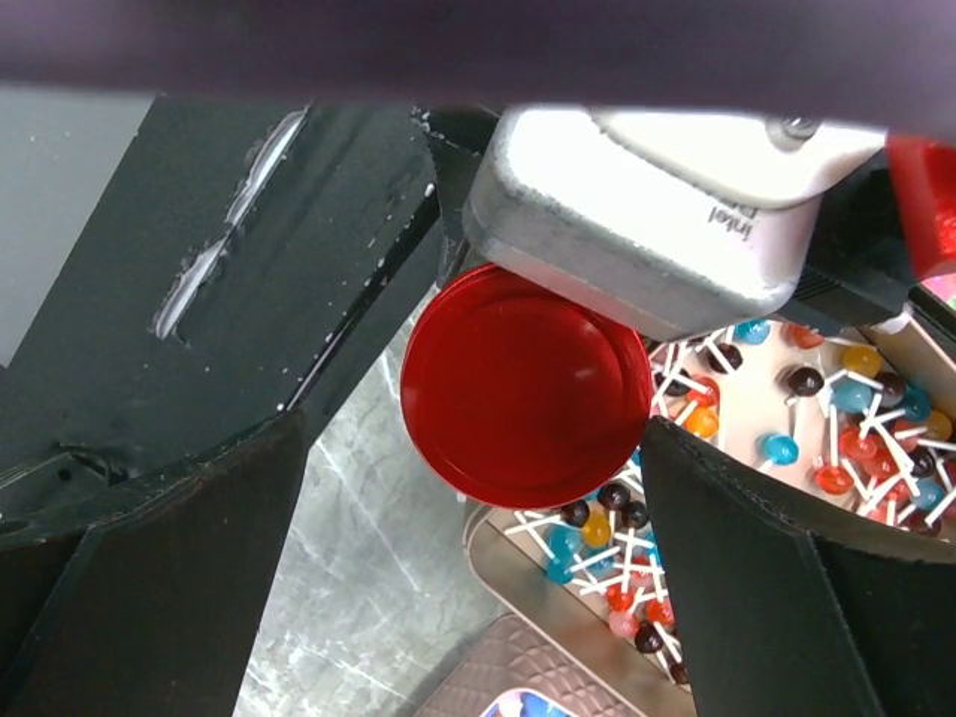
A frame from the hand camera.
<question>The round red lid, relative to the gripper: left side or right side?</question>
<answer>Right.</answer>
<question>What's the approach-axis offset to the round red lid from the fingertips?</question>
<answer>0.6 centimeters.</answer>
